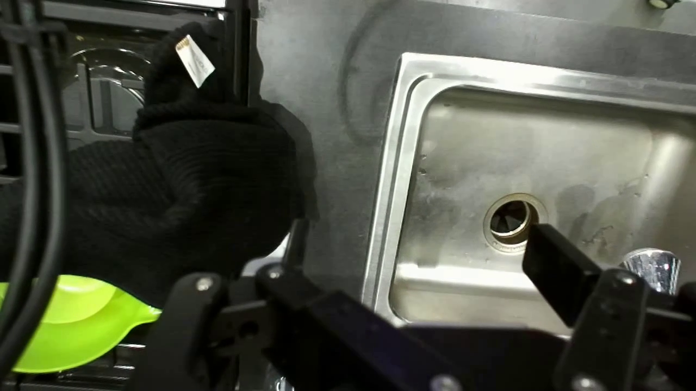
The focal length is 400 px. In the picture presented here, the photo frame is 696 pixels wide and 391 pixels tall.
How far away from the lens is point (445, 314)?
29.26 inches

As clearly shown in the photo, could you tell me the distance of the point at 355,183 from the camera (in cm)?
55.0

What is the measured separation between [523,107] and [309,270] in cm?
42.1

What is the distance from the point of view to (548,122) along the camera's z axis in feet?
2.15

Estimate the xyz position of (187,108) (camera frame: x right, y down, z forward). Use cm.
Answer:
(-15.3, -8.2, 37.9)

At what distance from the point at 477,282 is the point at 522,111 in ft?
1.06

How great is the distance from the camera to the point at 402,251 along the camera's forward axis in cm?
71.7

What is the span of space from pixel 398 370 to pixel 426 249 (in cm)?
67.1

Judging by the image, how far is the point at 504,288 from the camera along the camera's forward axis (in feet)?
2.50

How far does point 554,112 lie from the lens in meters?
0.64

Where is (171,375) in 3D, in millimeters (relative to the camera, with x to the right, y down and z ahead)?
(-34, 35, 77)

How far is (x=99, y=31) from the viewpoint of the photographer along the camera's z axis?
39.0 centimetres

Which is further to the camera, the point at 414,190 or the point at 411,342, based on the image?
the point at 414,190

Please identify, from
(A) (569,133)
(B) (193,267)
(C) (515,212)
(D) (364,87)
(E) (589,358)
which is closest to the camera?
(E) (589,358)

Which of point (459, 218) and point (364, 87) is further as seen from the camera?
point (459, 218)

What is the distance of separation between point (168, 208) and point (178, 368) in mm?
273

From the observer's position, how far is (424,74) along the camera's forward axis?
49.7 centimetres

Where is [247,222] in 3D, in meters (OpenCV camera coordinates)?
(-0.097, 0.026, 0.384)

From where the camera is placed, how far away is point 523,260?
16.6 cm

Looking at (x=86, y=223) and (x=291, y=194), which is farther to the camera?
(x=291, y=194)

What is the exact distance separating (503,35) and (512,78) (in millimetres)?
53

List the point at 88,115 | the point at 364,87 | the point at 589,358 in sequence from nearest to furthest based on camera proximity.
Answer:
the point at 589,358 < the point at 88,115 < the point at 364,87

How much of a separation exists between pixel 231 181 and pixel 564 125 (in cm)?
55.9
